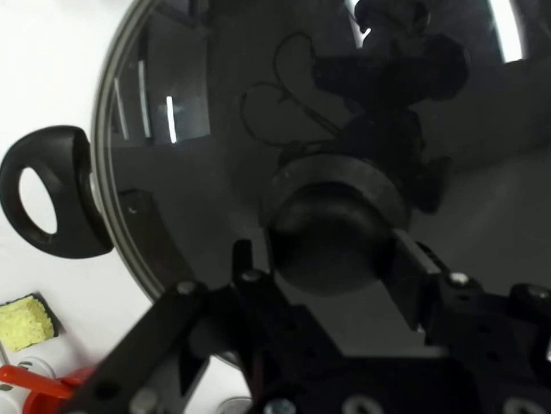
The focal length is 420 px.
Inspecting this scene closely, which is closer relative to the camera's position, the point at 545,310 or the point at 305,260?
the point at 545,310

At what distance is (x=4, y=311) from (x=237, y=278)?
15.34 inches

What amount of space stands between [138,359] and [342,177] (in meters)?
0.103

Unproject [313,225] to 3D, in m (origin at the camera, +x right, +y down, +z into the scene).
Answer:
(0.014, 0.007, 0.156)

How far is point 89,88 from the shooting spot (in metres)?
0.320

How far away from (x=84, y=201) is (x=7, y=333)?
27.7 centimetres

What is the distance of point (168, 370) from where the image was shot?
93 mm

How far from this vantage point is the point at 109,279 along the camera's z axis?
0.388 m

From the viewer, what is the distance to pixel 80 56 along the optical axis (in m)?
0.313

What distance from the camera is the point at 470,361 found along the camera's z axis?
0.293ft

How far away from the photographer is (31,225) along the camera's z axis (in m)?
0.249

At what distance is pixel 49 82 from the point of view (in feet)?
1.065

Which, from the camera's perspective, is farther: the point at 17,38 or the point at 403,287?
the point at 17,38

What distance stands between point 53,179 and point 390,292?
0.609 ft

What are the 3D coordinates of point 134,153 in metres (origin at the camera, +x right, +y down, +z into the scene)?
(-0.074, -0.028, 0.217)

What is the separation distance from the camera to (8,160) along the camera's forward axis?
229 mm

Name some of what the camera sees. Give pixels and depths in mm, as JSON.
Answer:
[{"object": "black knob", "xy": [330, 246], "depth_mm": 157}]

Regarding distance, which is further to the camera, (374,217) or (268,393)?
(374,217)
